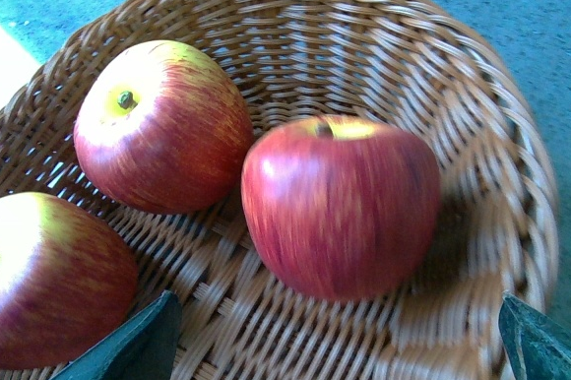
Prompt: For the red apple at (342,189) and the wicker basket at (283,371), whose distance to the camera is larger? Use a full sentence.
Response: For the red apple at (342,189) versus the wicker basket at (283,371), the deeper object is the wicker basket.

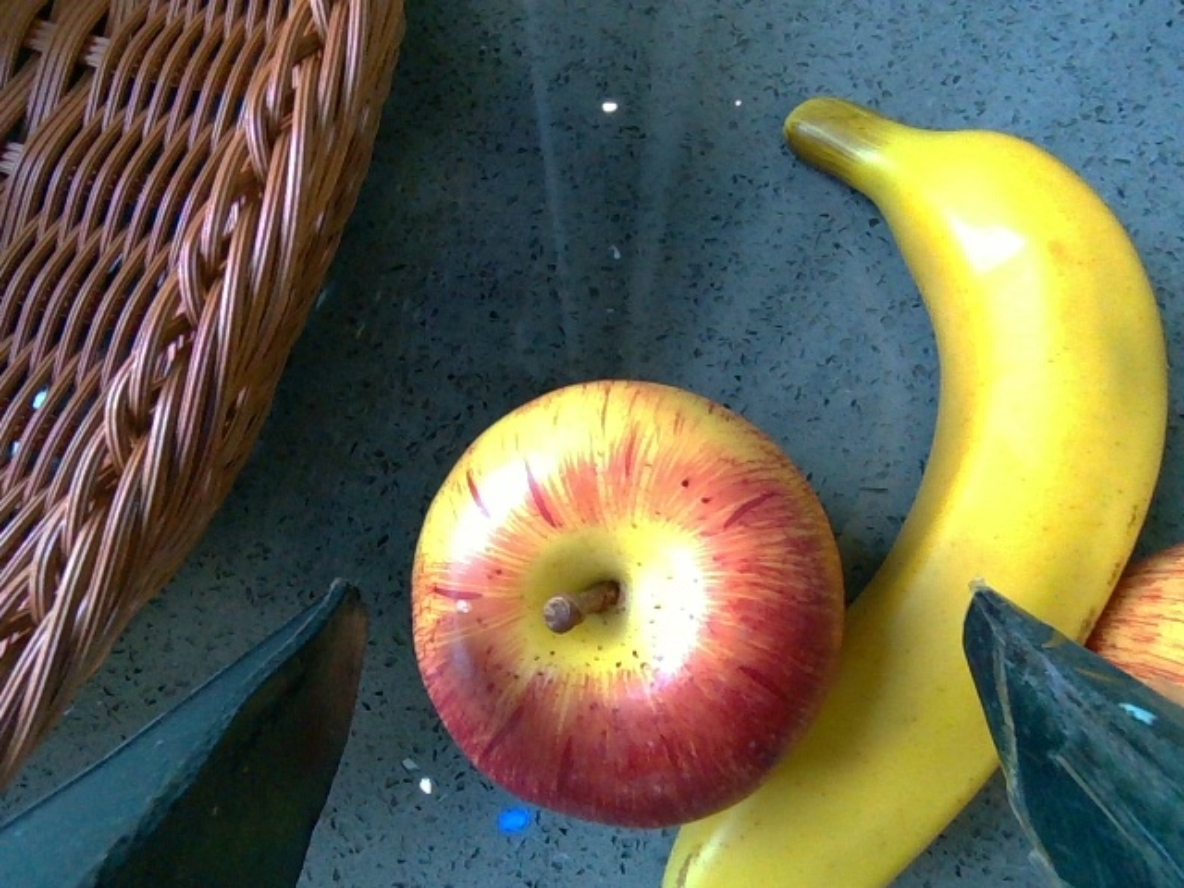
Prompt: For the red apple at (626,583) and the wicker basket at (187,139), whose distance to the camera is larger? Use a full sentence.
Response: For the red apple at (626,583) versus the wicker basket at (187,139), the deeper object is the wicker basket.

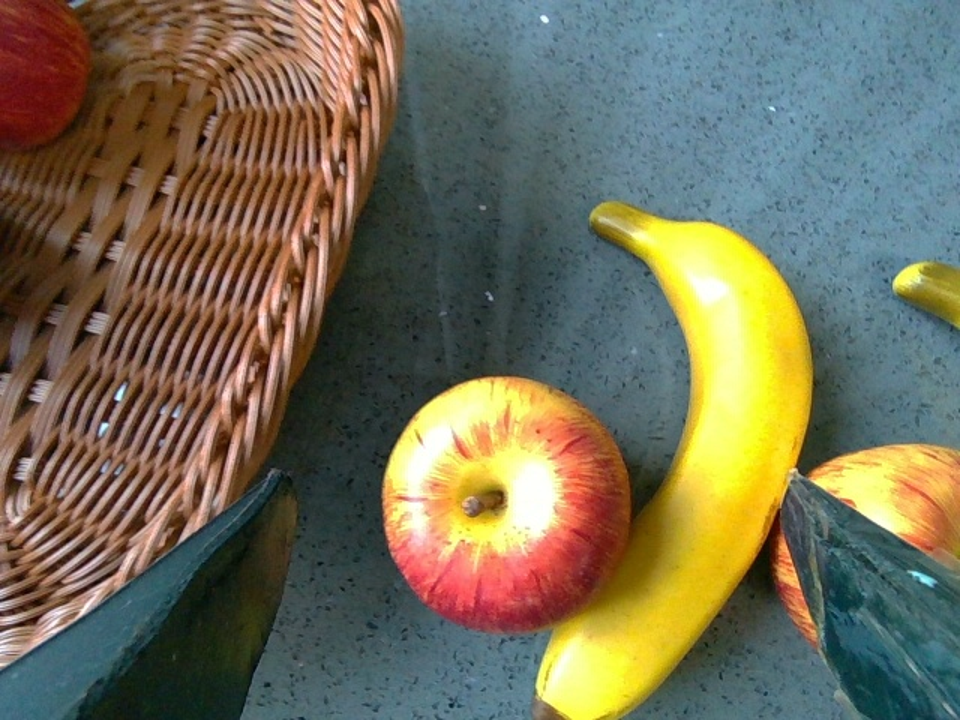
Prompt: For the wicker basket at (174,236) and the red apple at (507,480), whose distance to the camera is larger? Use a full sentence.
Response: For the wicker basket at (174,236) versus the red apple at (507,480), the deeper object is the wicker basket.

